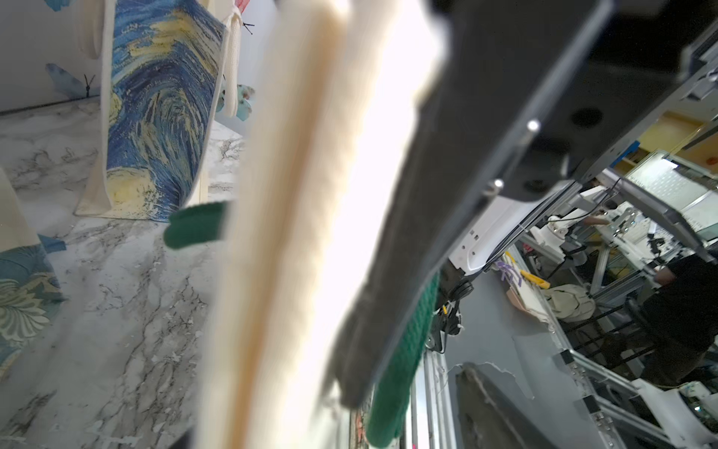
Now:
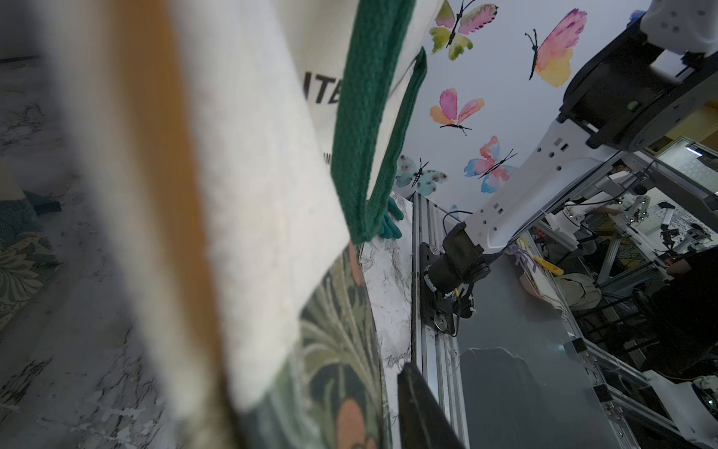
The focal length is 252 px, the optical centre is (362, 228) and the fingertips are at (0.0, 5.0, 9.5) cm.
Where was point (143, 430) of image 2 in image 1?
out of view
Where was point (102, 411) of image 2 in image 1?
[102, 439]
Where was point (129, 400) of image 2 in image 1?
[128, 428]
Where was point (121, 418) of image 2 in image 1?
[120, 445]
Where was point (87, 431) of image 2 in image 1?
out of view
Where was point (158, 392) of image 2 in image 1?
[155, 419]
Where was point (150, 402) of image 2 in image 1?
[148, 430]
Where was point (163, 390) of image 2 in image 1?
[160, 417]
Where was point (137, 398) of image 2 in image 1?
[135, 426]
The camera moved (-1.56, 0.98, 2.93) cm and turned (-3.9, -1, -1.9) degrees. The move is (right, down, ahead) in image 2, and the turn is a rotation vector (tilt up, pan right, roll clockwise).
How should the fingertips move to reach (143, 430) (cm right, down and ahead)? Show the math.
Same point in image 1: out of view, so can't triangulate
Depth by eye ≈ 21.8 cm
Right of the camera ≈ -19.1 cm
Down from the camera ≈ 16.4 cm
Offset = (right, down, depth) - fingertips = (-19.1, 16.4, 21.8) - (0.0, 5.0, 9.5) = (-19.1, 11.4, 12.3) cm
If I closed now, would that point be between the fingertips? no
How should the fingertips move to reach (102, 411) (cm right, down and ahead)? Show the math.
Same point in image 1: (102, 439)
Lens distortion: small
Corrected for the turn = (102, 439) rotated by (3.9, 1, 1.9) degrees = (117, 400)
Shift in x = 117 - 102 = 15 px
Pixels from centre = 117 - 362 = -245 px
Depth = (focal length × move right - pixels from centre × move ahead) / shift = (252 × (-1.56) - (-245) × 2.93) / 15 = (-393.12 - (-717.85)) / 15 = 324.73 / 15 = 21.6 cm
Right of the camera ≈ -22.4 cm
Down from the camera ≈ 14.6 cm
Offset = (right, down, depth) - fingertips = (-22.4, 14.6, 21.6) - (0.0, 5.0, 9.5) = (-22.4, 9.6, 12.1) cm
If I closed now, would that point be between the fingertips? no
